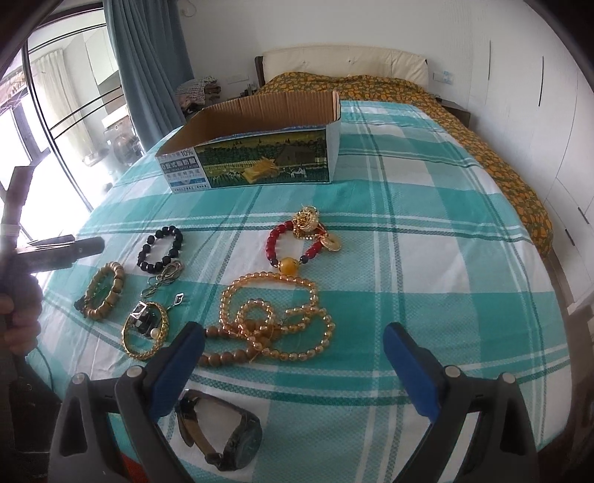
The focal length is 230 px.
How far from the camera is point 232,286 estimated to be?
0.695 feet

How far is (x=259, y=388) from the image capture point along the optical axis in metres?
0.154

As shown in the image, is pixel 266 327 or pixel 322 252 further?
pixel 322 252

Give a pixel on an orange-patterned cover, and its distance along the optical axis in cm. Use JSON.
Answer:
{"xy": [471, 139], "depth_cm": 94.8}

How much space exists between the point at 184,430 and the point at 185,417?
0.012 m

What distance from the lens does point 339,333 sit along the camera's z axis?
17.5cm

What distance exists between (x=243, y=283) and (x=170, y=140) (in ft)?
1.037

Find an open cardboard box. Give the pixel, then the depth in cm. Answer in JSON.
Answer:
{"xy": [255, 148], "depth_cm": 27.1}

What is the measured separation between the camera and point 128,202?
381mm

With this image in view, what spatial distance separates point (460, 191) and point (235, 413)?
382mm

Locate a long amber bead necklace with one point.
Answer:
(274, 315)

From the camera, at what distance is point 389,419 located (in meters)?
0.123

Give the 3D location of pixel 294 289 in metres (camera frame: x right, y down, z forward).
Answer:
(0.001, 0.030, 0.206)

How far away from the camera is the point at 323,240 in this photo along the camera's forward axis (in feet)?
0.732

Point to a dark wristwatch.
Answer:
[230,434]

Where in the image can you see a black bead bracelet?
[161, 248]

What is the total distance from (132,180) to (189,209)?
1.027 feet

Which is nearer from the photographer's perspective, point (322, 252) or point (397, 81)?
point (322, 252)

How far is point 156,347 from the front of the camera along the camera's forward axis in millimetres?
176

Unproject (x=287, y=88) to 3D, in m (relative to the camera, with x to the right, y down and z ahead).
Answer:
(-0.048, -1.481, 1.612)

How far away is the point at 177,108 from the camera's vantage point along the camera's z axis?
1492mm

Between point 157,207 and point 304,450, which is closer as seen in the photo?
point 304,450
